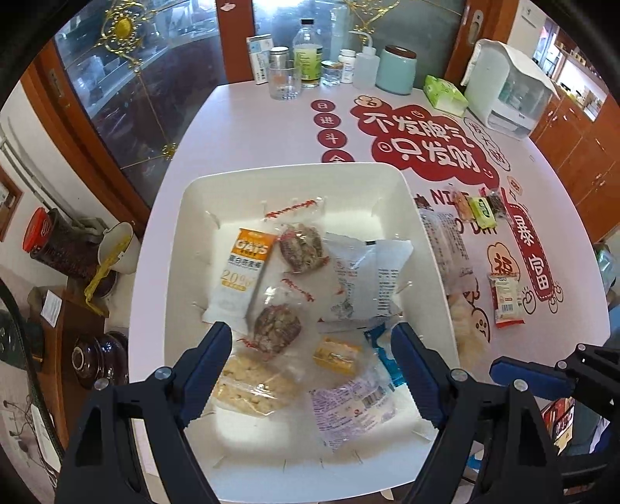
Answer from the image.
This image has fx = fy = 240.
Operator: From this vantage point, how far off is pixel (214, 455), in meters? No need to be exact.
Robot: 0.17
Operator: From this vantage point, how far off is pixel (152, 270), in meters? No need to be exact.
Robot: 0.28
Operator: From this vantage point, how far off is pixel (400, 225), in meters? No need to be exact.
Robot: 0.26
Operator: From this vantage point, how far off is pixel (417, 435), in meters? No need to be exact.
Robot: 0.19
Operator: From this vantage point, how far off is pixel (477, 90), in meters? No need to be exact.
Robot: 0.43
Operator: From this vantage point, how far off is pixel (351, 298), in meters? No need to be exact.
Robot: 0.22
